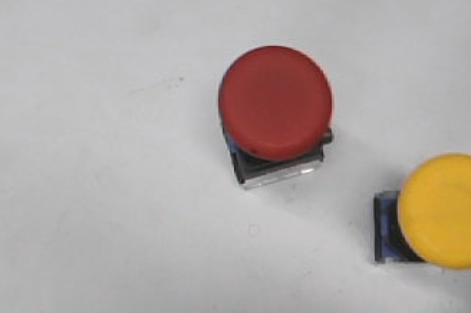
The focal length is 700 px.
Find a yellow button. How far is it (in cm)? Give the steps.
Position in the image: (454, 201)
Endpoints: (455, 154), (455, 267)
Size in pixels = 267 - 154 = 113 px
Physical size ≈ 3.8 cm
Distance from the camera = focal length * physical size / size in pixels = 700 * 3.8 / 113 = 23.5 cm
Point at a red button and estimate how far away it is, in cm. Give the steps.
Position in the image: (274, 91)
Endpoints: (274, 46), (274, 160)
Size in pixels = 160 - 46 = 114 px
Physical size ≈ 3.8 cm
Distance from the camera = focal length * physical size / size in pixels = 700 * 3.8 / 114 = 23.3 cm
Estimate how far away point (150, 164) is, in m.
0.31
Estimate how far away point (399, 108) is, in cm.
31.3
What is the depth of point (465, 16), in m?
0.32
